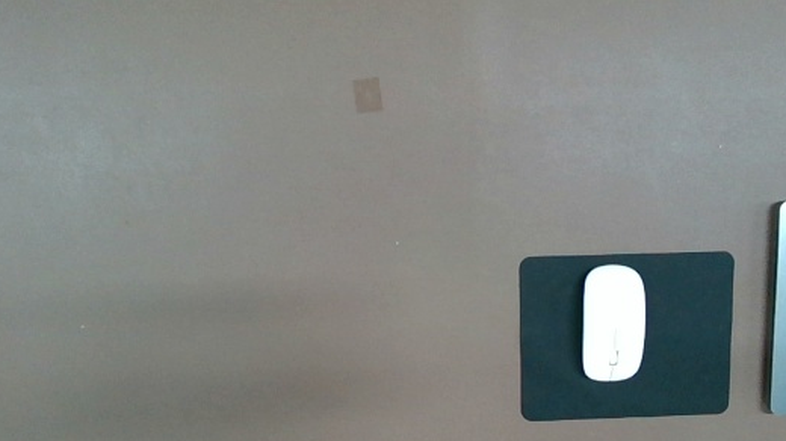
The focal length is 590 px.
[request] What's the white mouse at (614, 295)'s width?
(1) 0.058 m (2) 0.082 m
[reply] 1
